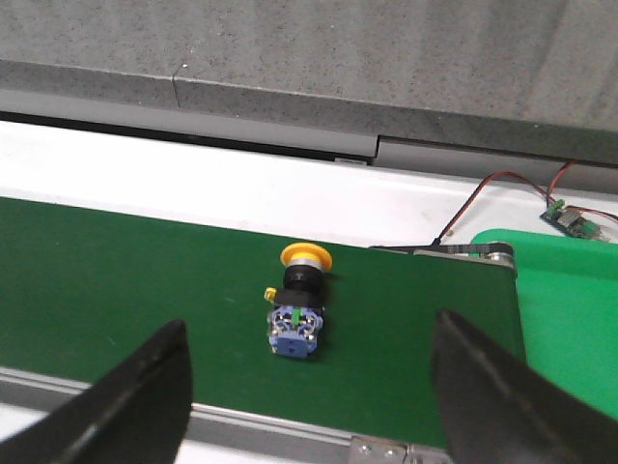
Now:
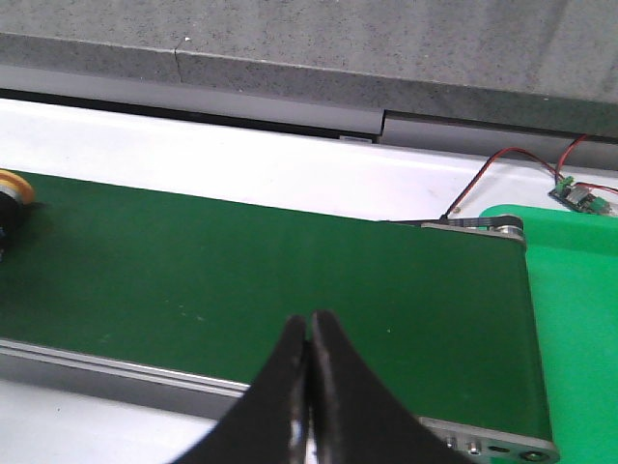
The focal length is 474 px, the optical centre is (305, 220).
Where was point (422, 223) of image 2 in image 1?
[414, 250]
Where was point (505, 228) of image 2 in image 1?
[496, 255]
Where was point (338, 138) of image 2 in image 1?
[333, 160]
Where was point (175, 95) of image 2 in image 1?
[173, 119]
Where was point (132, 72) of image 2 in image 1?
[131, 98]
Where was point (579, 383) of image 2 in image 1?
hidden
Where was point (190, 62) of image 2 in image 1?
[188, 88]
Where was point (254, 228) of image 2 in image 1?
[249, 255]
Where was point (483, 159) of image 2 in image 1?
[476, 182]
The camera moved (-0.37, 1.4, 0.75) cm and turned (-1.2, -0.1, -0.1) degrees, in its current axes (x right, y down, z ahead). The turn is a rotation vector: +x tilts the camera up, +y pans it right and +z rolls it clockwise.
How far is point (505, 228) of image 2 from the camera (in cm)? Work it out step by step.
Match in image 1: (496, 255)
Lens distortion: small
Without the rotation = (496, 255) rotated by (1.2, 0.1, 0.1) degrees = (497, 245)
Disparity in y = 245 - 228 = 17 px
Pixels from centre = 245 - 220 = 25 px
Depth = (focal length * move down - pixels from centre * move ahead) / disparity = (474 * 1.4 - 25 * 0.75) / 17 = (663.6 - 18.75) / 17 = 644.85 / 17 = 37.9 cm
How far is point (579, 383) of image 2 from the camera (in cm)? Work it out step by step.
Match in image 1: hidden, so can't triangulate
Estimated depth ≈ 35.4 cm
